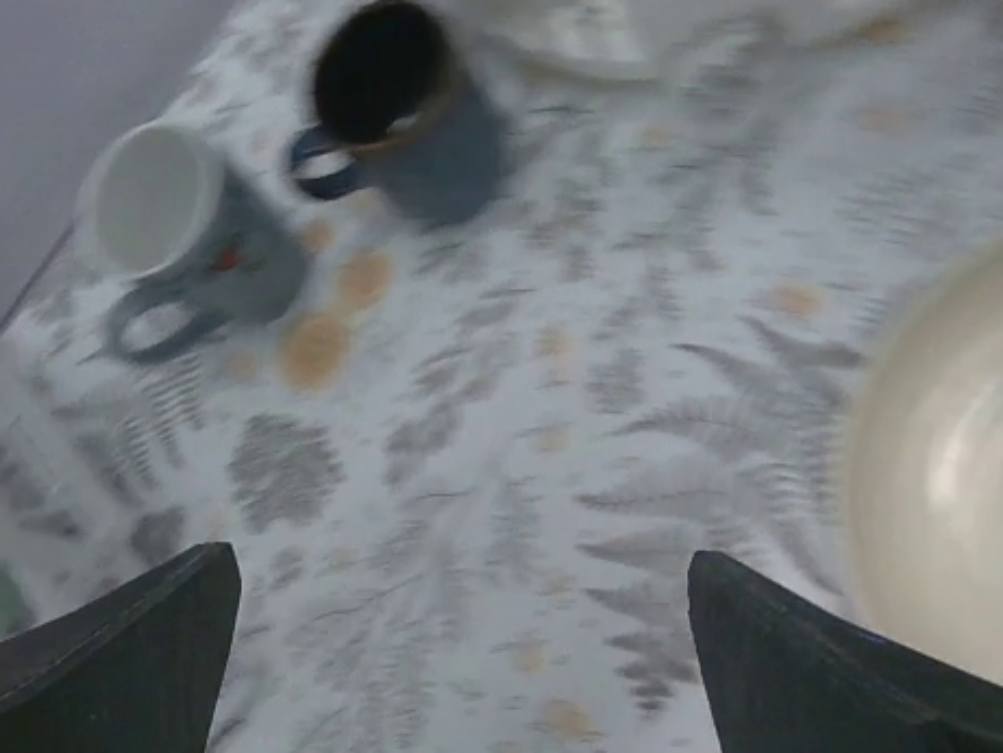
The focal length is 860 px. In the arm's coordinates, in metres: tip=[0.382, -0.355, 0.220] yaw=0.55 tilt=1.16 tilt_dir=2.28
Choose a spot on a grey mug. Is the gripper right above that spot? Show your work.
Grey mug: at (449, 173)
Going straight down, the gripper lands at: (640, 633)
Offset right in the picture ≈ -0.059 m
Offset up in the picture ≈ 0.179 m
Picture right, in the arm's axes = (cos(yaw), sin(yaw)) = (cos(0.55), sin(0.55)) = (0.853, 0.523)
Picture up, in the arm's axes = (-sin(yaw), cos(yaw)) = (-0.523, 0.853)
Move = offset right × picture right + offset up × picture up = -0.059 × (0.853, 0.523) + 0.179 × (-0.523, 0.853) = (-0.144, 0.122) m
Goal = tip + move = (0.382, -0.355) + (-0.144, 0.122) = (0.238, -0.233) m
Distance to move = √((-0.144)² + 0.122²) = 0.189 m
Lined up (within 0.02 m)? 0.189 ≥ 0.02, so no
